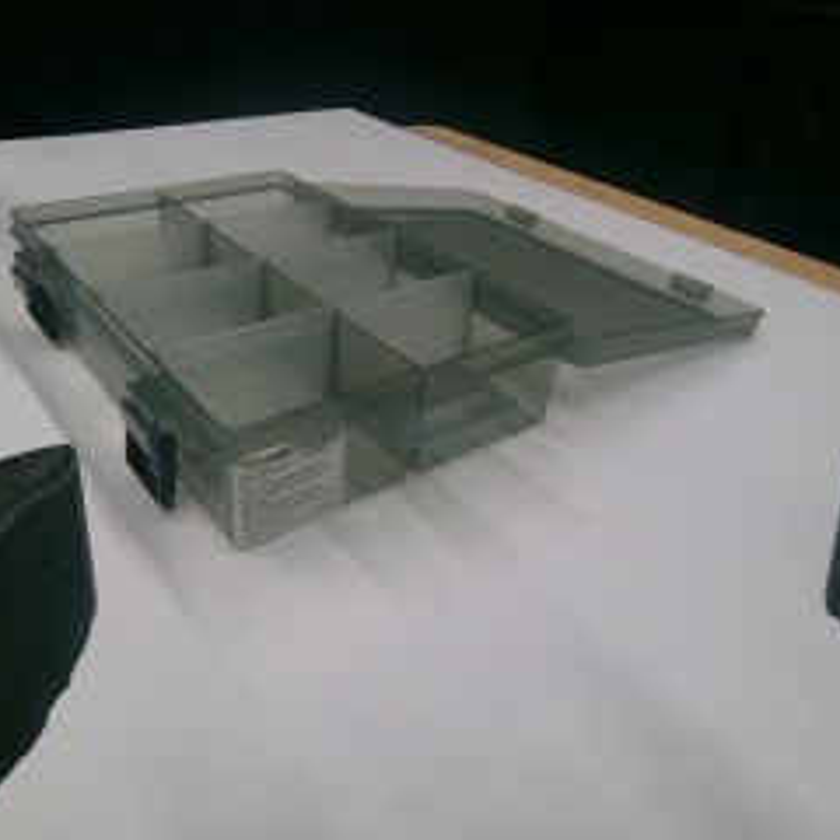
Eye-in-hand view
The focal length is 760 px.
Question: Is the white label more than 1 cm in width? (Y/N)
Answer: Y.

Question: Which has more distance from the camera: the white label or the smoky translucent compartment box?
Answer: The more distant is the smoky translucent compartment box.

Question: what is distance of the lid to the camera
I need it in centimetres.
Answer: 35.6 cm, roughly.

